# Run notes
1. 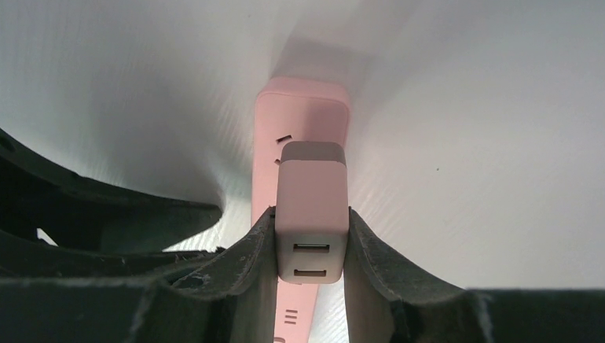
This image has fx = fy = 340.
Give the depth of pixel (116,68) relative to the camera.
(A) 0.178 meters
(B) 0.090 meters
(A) 0.178 meters
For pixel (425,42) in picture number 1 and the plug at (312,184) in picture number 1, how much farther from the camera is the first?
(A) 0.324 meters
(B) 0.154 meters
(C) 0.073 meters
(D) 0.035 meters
(D) 0.035 meters
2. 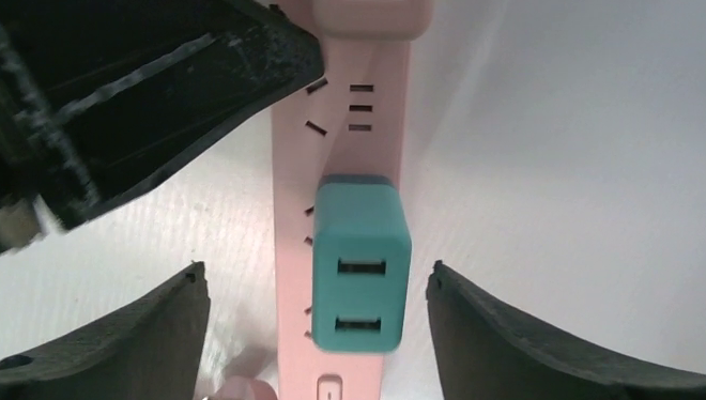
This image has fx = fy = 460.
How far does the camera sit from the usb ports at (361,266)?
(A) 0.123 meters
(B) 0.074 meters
(A) 0.123 meters
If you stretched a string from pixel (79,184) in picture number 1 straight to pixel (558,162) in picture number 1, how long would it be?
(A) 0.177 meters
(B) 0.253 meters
(B) 0.253 meters
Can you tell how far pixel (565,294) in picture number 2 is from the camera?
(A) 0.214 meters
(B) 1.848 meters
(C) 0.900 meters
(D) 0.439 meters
(A) 0.214 meters
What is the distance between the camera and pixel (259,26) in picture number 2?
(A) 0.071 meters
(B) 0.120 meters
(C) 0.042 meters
(B) 0.120 meters
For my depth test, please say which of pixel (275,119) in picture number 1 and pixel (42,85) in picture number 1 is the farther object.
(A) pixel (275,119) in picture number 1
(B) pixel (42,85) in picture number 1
(B) pixel (42,85) in picture number 1
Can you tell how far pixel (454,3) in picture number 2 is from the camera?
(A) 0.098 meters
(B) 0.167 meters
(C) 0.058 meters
(B) 0.167 meters
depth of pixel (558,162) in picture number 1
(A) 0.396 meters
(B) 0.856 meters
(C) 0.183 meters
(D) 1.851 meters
(C) 0.183 meters
